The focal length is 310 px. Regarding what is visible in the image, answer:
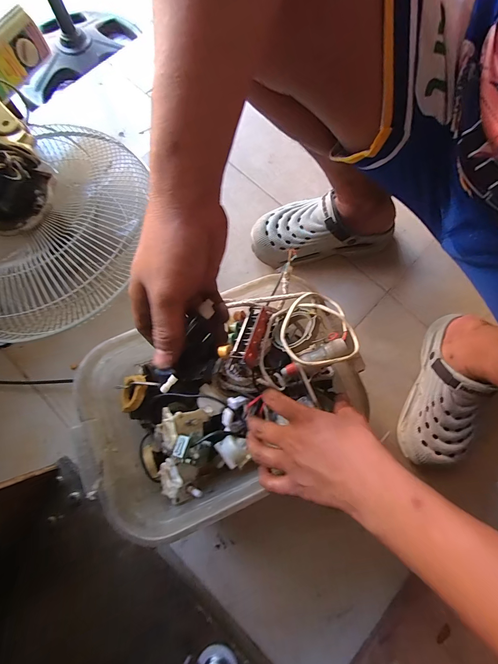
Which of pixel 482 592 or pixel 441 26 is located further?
pixel 441 26

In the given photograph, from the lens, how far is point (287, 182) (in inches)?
26.47

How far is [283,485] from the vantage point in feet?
1.03

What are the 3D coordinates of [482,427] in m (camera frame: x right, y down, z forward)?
(0.417, 0.170, 0.547)

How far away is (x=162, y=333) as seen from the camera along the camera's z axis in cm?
23.6

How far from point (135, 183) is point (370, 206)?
47.1 cm

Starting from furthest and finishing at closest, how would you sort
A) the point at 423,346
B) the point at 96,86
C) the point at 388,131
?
the point at 96,86 > the point at 423,346 > the point at 388,131

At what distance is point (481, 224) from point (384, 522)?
0.32 meters

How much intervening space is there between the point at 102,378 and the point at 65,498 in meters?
0.21

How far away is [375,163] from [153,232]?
279 mm

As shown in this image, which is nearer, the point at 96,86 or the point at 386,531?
the point at 386,531

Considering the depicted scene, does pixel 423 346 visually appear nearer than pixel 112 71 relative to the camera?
Yes

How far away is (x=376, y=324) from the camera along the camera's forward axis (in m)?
0.60

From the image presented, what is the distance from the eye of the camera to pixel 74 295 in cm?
47.4

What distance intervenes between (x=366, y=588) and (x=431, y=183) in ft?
2.00

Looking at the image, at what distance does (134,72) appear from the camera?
74.0 centimetres

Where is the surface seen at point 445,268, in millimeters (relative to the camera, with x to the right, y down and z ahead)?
(391, -127, 611)

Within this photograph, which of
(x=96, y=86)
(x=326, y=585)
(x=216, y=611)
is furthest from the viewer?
(x=96, y=86)

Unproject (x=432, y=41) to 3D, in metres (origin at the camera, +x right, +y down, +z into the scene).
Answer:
(0.155, -0.246, 0.259)

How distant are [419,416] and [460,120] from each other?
411 millimetres

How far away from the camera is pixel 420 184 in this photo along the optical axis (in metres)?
0.38

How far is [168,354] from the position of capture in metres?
0.24

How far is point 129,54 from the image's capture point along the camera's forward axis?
0.75m
